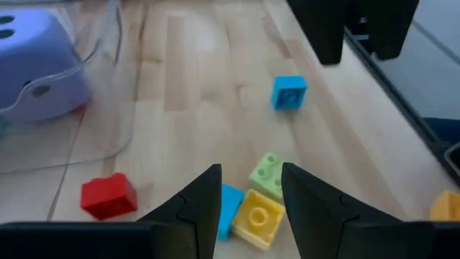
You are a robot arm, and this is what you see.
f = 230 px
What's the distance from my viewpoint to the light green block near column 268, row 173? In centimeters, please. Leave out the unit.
19.7
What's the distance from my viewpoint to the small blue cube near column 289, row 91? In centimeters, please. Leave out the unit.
25.1
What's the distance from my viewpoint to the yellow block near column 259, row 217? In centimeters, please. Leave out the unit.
17.5
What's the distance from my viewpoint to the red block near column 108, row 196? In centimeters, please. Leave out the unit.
17.0
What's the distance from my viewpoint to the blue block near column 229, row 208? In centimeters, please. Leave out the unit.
16.7
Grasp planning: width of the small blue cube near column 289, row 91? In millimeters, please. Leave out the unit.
37
